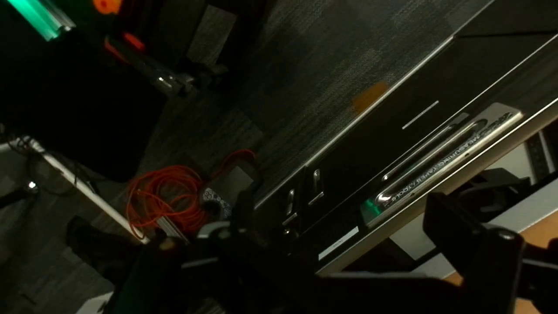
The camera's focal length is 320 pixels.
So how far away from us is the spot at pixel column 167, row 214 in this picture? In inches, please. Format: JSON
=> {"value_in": 52.8}
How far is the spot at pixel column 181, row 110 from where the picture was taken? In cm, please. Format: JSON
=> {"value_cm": 119.4}
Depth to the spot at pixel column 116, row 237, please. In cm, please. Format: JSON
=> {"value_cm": 143.5}
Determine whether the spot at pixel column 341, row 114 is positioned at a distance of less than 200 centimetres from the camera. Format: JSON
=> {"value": true}
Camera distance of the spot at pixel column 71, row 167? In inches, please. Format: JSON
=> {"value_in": 52.5}
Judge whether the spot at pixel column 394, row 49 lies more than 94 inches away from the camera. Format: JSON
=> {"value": false}
